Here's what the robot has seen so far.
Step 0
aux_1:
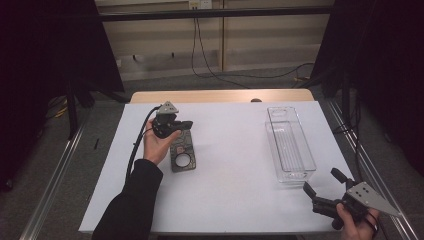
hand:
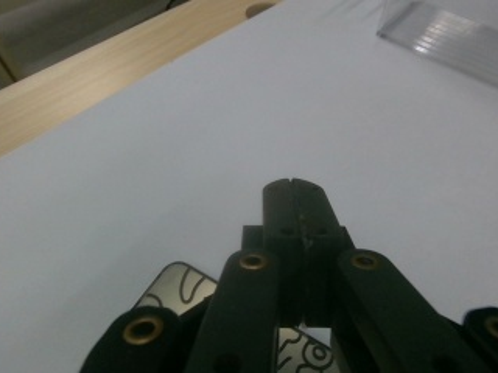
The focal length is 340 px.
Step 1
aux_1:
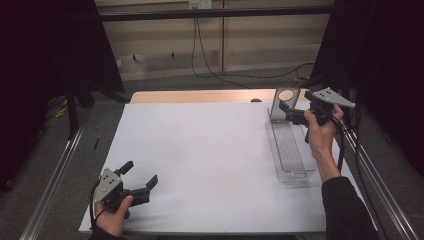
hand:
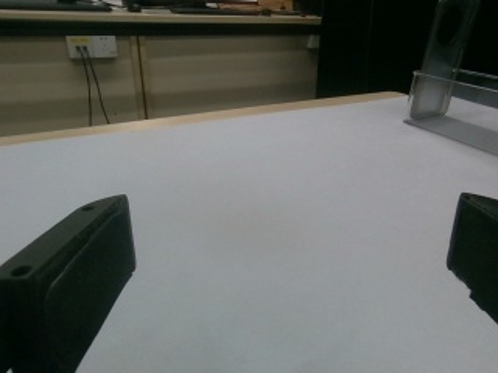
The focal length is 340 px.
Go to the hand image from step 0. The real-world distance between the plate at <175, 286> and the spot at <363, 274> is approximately 12.2 centimetres.
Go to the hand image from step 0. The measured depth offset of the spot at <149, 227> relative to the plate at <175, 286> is 3.2 centimetres.
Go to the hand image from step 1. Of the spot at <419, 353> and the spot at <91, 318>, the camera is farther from the spot at <419, 353>.
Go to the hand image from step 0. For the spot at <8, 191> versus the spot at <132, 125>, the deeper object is the spot at <132, 125>.
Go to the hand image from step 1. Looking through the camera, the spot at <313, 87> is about 198.0 centimetres away.
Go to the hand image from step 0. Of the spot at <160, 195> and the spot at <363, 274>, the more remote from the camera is the spot at <160, 195>.
